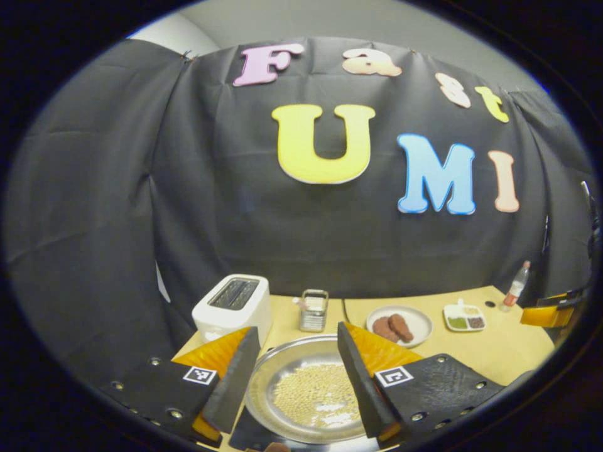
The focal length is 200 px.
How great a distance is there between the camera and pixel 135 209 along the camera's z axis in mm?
575

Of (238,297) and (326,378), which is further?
(238,297)

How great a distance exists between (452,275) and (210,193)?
1037 mm

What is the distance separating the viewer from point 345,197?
25.19 inches

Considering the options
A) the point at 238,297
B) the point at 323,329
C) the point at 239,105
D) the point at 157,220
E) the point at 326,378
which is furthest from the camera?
the point at 157,220

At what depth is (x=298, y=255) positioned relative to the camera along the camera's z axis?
2.265 feet

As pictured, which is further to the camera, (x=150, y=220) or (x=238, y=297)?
(x=150, y=220)

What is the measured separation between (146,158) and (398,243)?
1063 mm

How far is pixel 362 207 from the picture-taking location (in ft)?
2.11

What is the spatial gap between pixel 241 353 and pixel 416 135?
31.26 inches

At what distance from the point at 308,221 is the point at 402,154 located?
1.384 ft

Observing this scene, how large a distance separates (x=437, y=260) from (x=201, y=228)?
923mm

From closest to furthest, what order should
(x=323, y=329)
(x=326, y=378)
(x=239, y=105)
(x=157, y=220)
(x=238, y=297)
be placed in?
(x=326, y=378), (x=238, y=297), (x=323, y=329), (x=239, y=105), (x=157, y=220)

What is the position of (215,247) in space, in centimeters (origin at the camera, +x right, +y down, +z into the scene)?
(-32.8, 9.3, 71.5)

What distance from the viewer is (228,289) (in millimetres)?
468

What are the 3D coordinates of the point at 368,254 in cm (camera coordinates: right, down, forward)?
(23.4, 11.2, 66.8)

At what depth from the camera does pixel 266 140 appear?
2.043 feet

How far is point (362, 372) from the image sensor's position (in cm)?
7.0

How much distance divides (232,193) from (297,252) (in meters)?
0.33

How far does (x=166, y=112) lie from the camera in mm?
621

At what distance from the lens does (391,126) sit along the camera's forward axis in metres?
0.57

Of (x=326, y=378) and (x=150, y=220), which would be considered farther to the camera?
(x=150, y=220)

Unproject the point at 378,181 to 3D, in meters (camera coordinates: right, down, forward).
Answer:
(0.255, -0.170, 0.618)
